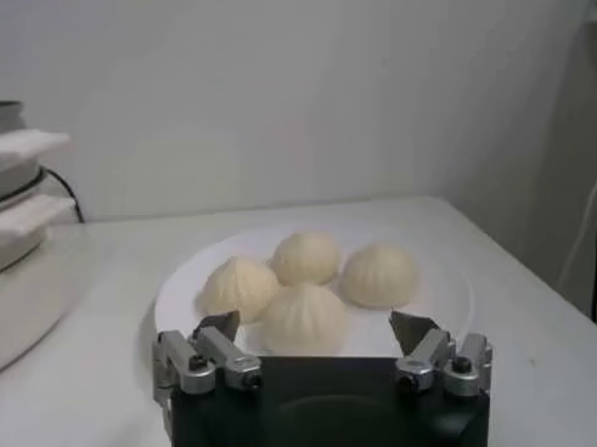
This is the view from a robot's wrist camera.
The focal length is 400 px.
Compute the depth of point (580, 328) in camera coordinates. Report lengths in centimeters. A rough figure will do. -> 39
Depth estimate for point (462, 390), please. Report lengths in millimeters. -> 142
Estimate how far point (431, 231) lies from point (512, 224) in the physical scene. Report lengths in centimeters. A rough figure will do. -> 21
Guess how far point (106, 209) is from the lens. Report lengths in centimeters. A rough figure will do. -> 68
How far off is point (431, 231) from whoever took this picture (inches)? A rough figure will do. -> 24
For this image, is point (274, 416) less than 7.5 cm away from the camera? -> no
